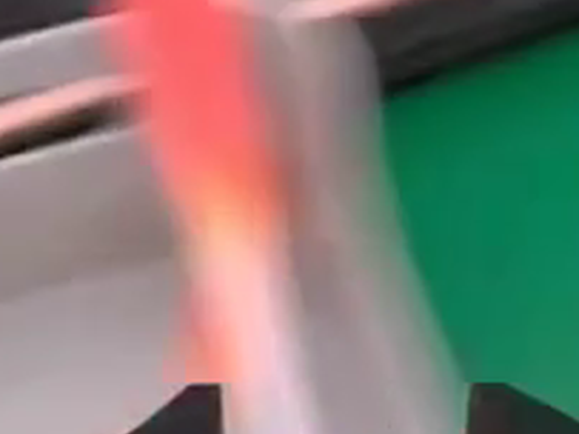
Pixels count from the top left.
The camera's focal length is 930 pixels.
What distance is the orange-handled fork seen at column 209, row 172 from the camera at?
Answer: about 179 millimeters
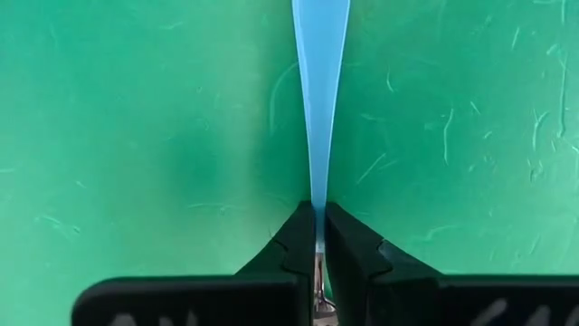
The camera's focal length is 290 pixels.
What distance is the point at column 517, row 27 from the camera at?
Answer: about 76 millimeters
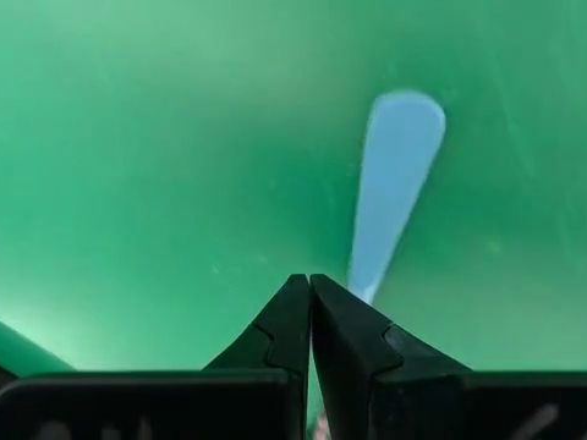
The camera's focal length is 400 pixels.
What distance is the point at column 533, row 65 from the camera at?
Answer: about 90 millimeters
